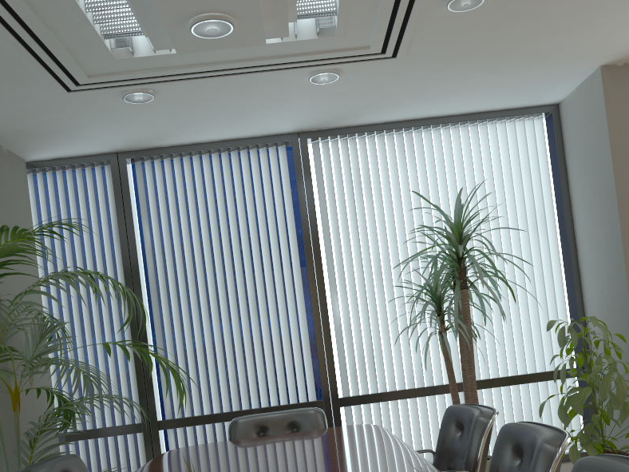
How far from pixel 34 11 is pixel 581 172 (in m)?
4.17

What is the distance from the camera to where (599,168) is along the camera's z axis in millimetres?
5443

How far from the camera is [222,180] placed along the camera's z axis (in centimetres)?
618

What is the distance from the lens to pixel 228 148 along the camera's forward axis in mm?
6079

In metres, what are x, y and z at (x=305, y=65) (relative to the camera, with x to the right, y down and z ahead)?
(-0.05, -1.06, 4.61)

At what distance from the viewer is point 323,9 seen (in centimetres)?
396

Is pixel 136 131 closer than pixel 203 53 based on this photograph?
No

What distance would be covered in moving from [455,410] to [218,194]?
10.3ft

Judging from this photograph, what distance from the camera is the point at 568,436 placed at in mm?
2502

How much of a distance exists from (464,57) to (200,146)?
2.33m

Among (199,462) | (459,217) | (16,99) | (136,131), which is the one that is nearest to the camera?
(199,462)

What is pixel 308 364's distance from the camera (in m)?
5.92

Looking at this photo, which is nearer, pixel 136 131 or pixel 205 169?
pixel 136 131

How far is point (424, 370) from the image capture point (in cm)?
595

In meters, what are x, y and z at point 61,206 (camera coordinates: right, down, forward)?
(-2.14, -0.24, 6.10)

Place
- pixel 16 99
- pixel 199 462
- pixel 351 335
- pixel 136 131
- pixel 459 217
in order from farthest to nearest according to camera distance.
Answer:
pixel 351 335, pixel 136 131, pixel 459 217, pixel 16 99, pixel 199 462

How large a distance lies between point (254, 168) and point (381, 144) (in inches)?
44.0

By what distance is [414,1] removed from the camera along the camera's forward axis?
392 cm

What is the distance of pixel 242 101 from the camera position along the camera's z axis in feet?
17.0

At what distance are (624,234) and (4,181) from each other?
463 cm

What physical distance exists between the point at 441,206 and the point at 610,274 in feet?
4.96

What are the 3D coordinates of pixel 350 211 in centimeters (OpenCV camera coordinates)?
(31, -21, 613)

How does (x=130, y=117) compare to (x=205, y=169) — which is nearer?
(x=130, y=117)
